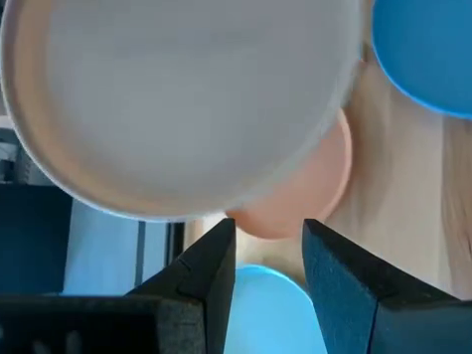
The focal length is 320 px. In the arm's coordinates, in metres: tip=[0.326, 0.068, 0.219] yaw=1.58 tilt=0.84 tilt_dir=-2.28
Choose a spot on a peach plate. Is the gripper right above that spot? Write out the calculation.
Peach plate: pixel (309, 185)
Going straight down, the gripper lands at: (421, 231)
Offset right in the picture ≈ -0.106 m
Offset up in the picture ≈ 0.050 m
Picture right, in the arm's axes = (cos(yaw), sin(yaw)) = (cos(1.58), sin(1.58)) = (-0.009, 1.000)
Picture up, in the arm's axes = (-sin(yaw), cos(yaw)) = (-1.000, -0.009)
Move = offset right × picture right + offset up × picture up = -0.106 × (-0.009, 1.000) + 0.050 × (-1.000, -0.009) = (-0.049, -0.106) m
Target = tip + move = (0.326, 0.068) + (-0.049, -0.106) = (0.277, -0.038) m
Distance to move = √((-0.049)² + (-0.106)²) = 0.117 m
Lined up (within 0.02 m)? 0.117 ≥ 0.02, so no
